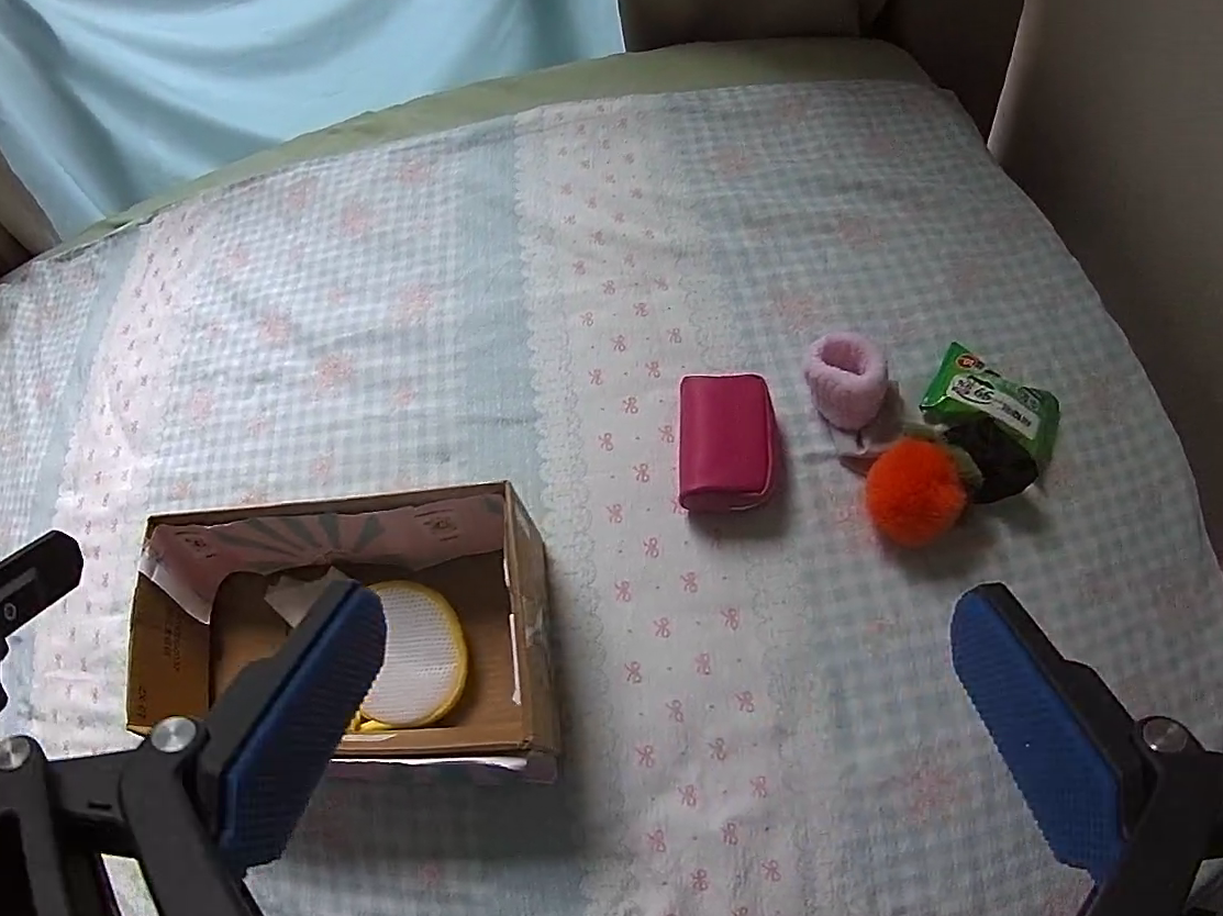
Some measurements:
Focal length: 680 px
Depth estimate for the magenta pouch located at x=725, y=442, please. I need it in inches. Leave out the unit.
18.9
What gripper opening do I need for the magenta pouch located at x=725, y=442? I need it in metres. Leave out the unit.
0.076
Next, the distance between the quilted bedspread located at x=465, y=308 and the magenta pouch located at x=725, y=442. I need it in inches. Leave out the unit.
11.5
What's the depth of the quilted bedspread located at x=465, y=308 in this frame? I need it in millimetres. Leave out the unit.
613
